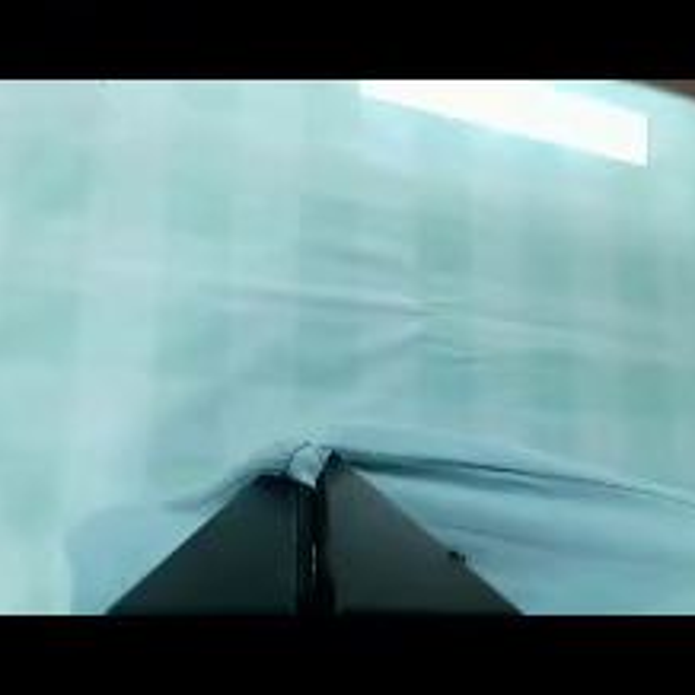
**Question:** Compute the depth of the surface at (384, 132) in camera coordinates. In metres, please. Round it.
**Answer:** 0.46

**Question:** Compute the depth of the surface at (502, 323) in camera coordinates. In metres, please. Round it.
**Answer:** 0.47

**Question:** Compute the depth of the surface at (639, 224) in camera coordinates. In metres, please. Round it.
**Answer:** 0.52

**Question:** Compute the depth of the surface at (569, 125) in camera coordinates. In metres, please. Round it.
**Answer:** 0.51

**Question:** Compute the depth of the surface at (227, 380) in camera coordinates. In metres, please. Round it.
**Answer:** 0.39

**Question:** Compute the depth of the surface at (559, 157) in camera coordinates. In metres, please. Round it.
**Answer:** 0.51

